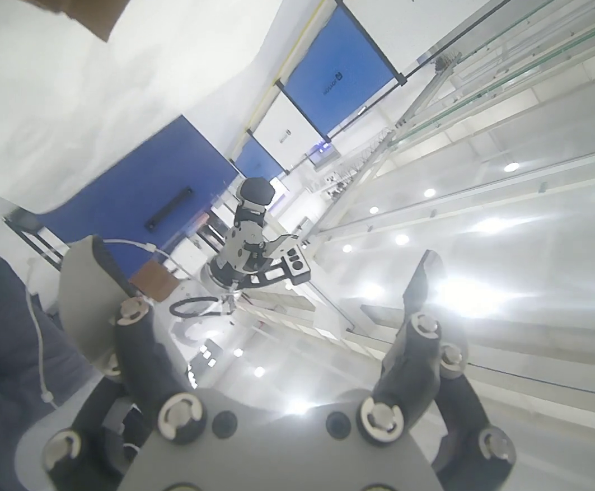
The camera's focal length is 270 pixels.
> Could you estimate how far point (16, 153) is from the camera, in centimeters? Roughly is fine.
about 28 cm
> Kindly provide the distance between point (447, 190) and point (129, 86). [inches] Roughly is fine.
about 221 in
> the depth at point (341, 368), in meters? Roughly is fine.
about 6.32 m
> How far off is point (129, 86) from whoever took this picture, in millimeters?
about 361 mm
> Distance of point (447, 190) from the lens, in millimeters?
about 5013 mm
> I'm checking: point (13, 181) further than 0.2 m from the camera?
yes
